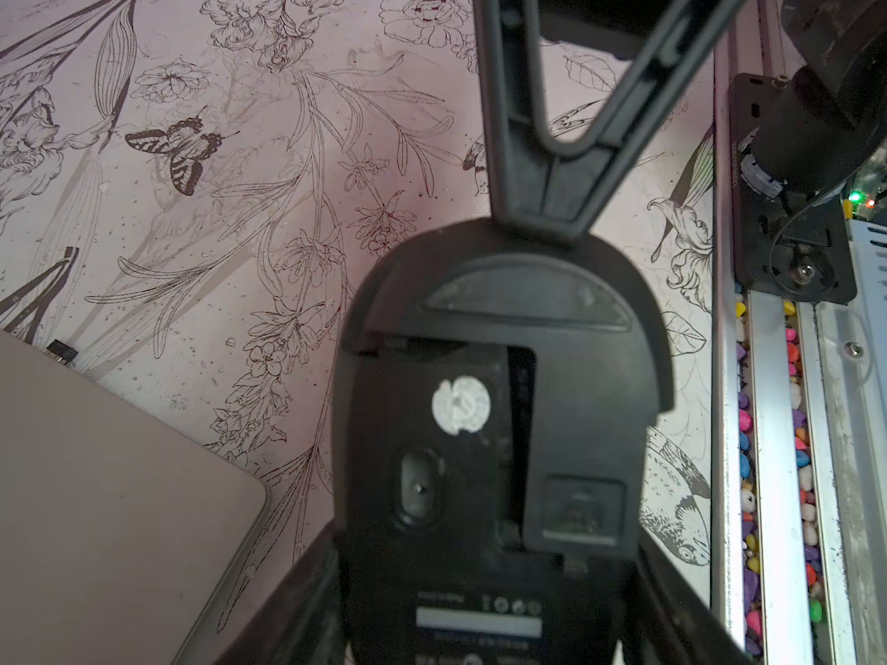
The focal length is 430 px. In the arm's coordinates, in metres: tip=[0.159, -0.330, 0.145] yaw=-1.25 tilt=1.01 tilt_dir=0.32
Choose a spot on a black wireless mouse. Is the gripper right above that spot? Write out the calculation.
Black wireless mouse: at (491, 431)
Where the gripper would land: (487, 544)
Gap right in the image ≈ 0.002 m
Gap up in the image ≈ 0.014 m
Image right, in the arm's axes = (cos(yaw), sin(yaw)) = (cos(-1.25), sin(-1.25)) = (0.315, -0.949)
Image up, in the arm's axes = (-sin(yaw), cos(yaw)) = (0.949, 0.315)
Move = gap right × image right + gap up × image up = 0.002 × (0.315, -0.949) + 0.014 × (0.949, 0.315) = (0.014, 0.003) m
Goal = tip + move = (0.159, -0.330) + (0.014, 0.003) = (0.173, -0.327) m
Length of the move = √(0.014² + 0.003²) = 0.014 m
Lined up (within 0.02 m)? 0.014 < 0.02, so yes
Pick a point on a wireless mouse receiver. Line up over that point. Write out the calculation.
Wireless mouse receiver: at (62, 352)
Where the gripper would land: (487, 544)
Gap right in the image ≈ -0.246 m
Gap up in the image ≈ 0.099 m
Image right, in the arm's axes = (cos(yaw), sin(yaw)) = (cos(-1.25), sin(-1.25)) = (0.315, -0.949)
Image up, in the arm's axes = (-sin(yaw), cos(yaw)) = (0.949, 0.315)
Move = gap right × image right + gap up × image up = -0.246 × (0.315, -0.949) + 0.099 × (0.949, 0.315) = (0.016, 0.265) m
Goal = tip + move = (0.159, -0.330) + (0.016, 0.265) = (0.175, -0.065) m
Length of the move = √(0.016² + 0.265²) = 0.265 m
Lined up before moving (within 0.02 m)? 0.265 ≥ 0.02, so no
